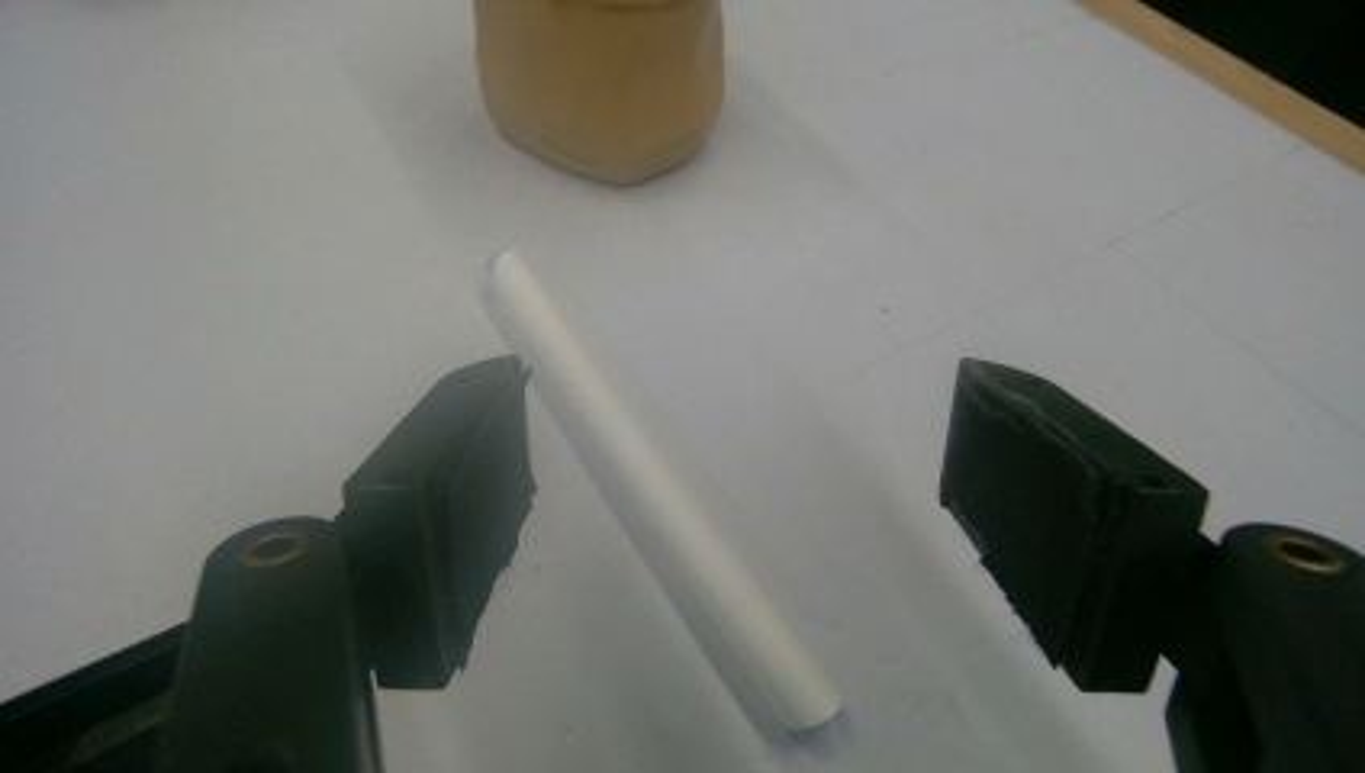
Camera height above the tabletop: 15.3 cm
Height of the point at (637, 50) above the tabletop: 4.8 cm
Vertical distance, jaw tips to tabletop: 6.0 cm
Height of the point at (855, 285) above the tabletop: 0.0 cm
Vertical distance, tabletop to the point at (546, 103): 2.6 cm
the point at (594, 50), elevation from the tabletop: 4.7 cm
